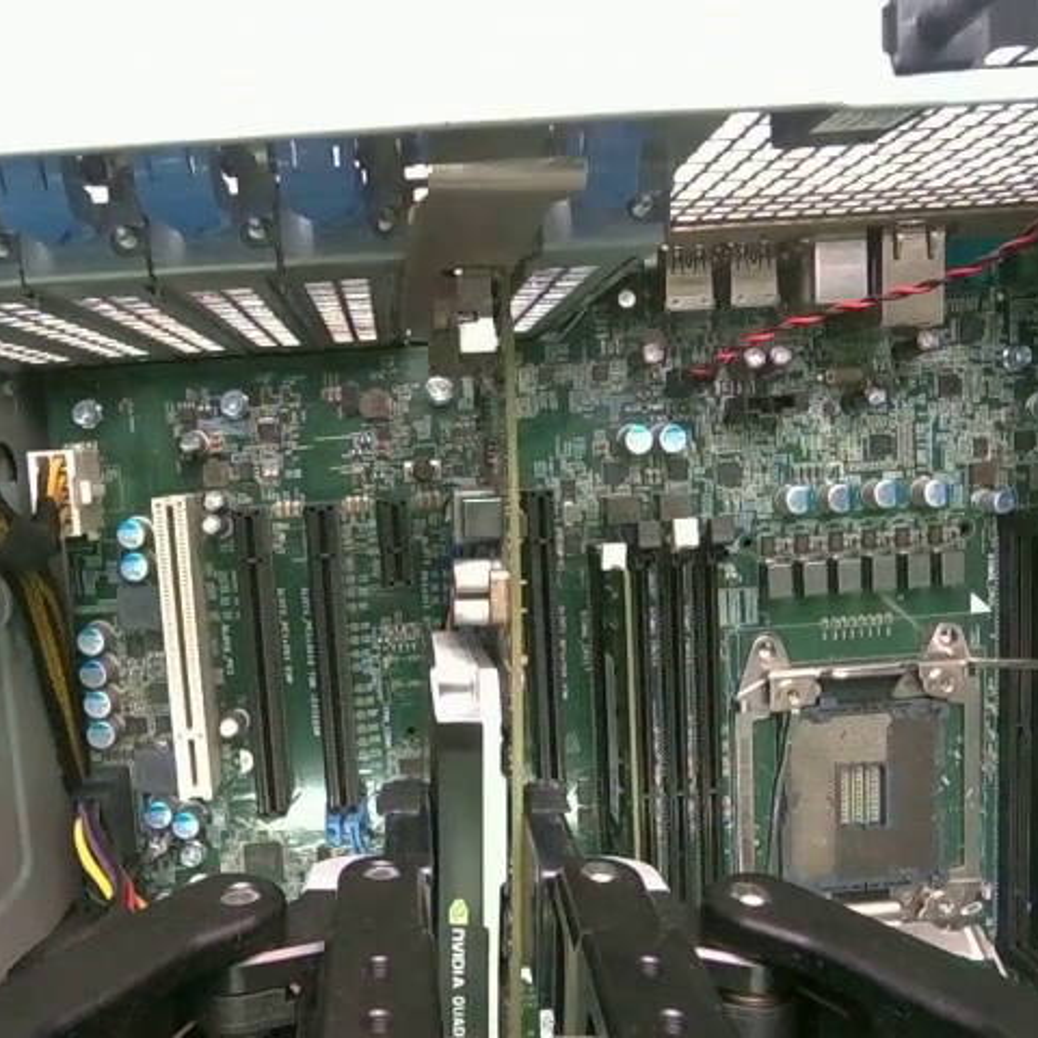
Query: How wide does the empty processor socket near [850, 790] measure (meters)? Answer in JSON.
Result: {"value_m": 0.052}
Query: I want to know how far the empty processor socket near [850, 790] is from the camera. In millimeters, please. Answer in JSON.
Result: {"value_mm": 257}
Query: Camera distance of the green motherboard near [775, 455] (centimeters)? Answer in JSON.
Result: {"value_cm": 24.8}
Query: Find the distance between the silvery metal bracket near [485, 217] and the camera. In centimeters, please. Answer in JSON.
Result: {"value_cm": 12.5}
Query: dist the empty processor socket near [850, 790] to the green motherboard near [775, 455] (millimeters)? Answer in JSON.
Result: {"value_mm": 105}
